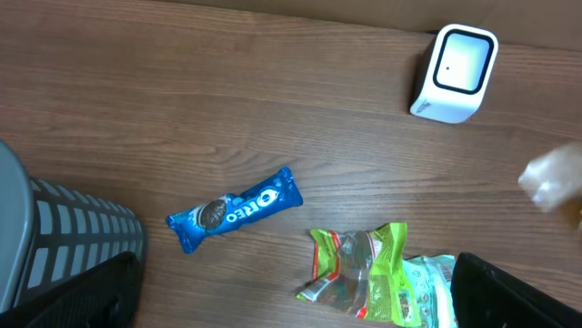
You're trying to reach the green packet at (386, 288). Move left or right?
Pretty sure it's right.
Checking alignment with the blue packet at (216, 218): does the arm go left or right?
That's left.
To point directly at the green packet at (386, 288), which way does the arm need to shift in the wrist camera view, upward or downward?
Should be down.
how far ahead along the gripper direction is the green packet at (386, 288)
It's 8.7 in.
How far in front of the end effector tip, along its axis, is the blue packet at (216, 218)?
Approx. 10.7 in.
